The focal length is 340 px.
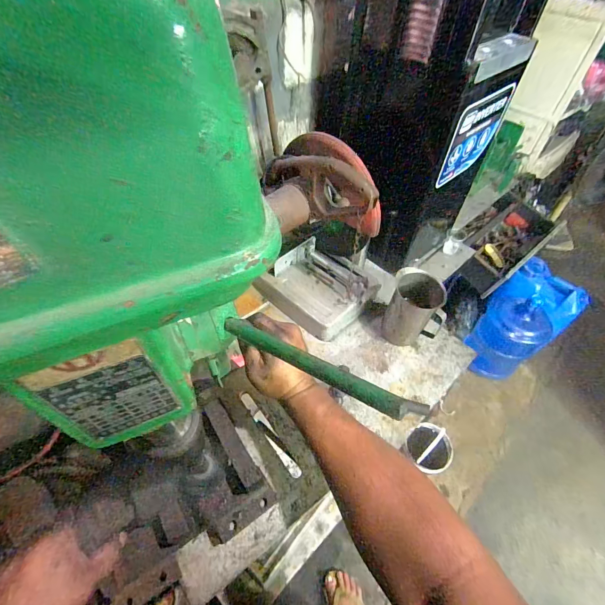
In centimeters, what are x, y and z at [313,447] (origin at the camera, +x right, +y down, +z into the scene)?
(1.2, 17.0, 40.2)

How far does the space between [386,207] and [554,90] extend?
1.201 metres

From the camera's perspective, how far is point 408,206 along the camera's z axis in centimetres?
102.8

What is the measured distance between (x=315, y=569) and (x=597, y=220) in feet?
8.516

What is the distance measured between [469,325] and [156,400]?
1.854 m

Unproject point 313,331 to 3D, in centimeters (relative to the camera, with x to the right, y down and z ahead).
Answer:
(3.2, 8.5, 102.7)

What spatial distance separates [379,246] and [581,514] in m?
1.335

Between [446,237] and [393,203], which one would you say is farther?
[446,237]

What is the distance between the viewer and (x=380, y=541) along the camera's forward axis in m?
0.323

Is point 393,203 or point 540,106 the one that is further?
point 540,106

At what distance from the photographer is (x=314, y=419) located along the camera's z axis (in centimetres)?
41.3

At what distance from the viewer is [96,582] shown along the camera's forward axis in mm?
364

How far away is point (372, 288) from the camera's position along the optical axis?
3.477ft

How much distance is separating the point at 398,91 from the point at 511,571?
168.7 cm

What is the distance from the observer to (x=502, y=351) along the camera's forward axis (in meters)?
1.614

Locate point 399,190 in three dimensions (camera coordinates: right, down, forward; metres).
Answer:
(0.291, -0.338, 1.032)

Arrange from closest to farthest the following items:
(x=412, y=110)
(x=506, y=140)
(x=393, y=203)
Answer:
(x=412, y=110) → (x=393, y=203) → (x=506, y=140)

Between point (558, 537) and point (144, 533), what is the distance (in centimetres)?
161.8

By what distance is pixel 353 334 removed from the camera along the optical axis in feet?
3.417

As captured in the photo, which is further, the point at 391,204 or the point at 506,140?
the point at 506,140

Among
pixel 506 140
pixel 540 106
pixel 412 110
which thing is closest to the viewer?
pixel 412 110

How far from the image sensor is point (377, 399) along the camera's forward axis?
0.198m

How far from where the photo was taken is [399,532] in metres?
0.312
